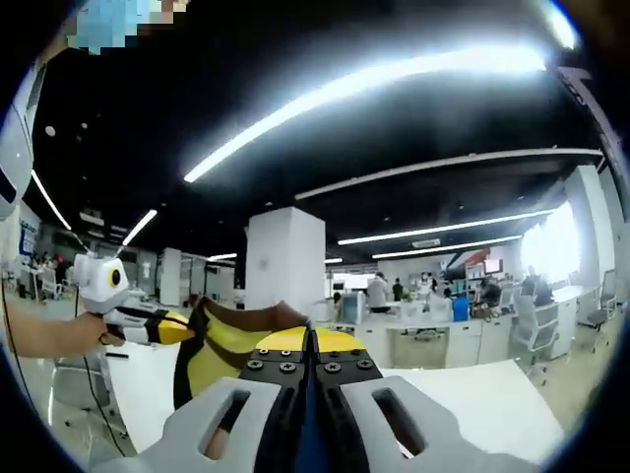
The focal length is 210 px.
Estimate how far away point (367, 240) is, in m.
5.065
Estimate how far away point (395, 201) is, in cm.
351.7
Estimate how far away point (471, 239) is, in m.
4.705
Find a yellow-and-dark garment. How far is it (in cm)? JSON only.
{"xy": [218, 354], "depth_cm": 17.2}
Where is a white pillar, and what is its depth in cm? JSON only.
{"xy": [285, 268], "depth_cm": 315.6}
